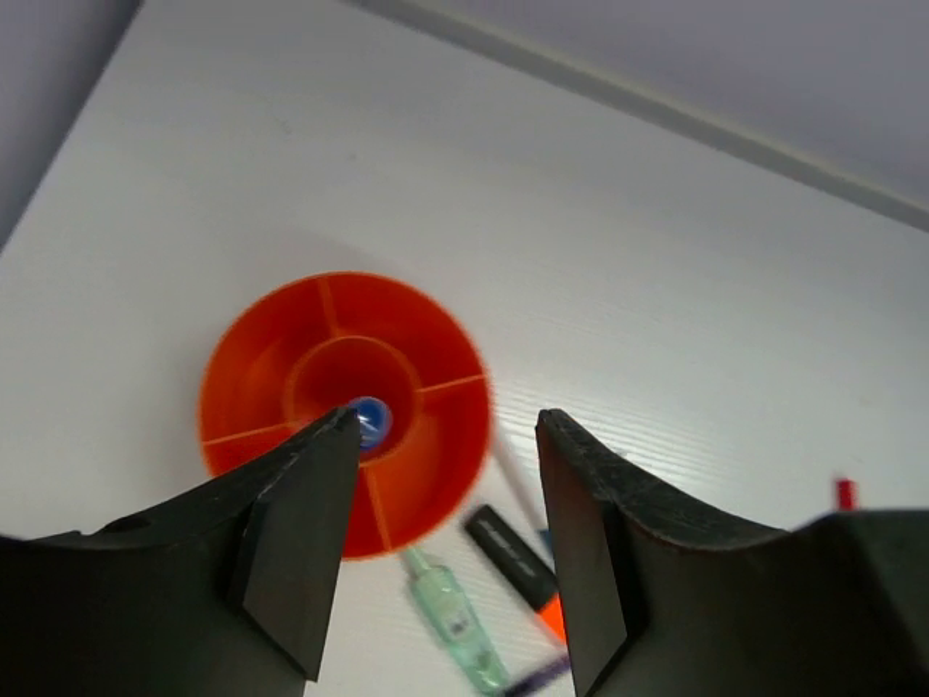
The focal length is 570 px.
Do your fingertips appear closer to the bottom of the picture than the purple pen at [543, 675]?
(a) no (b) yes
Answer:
(a)
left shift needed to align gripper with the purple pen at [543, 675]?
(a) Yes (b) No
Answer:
(b)
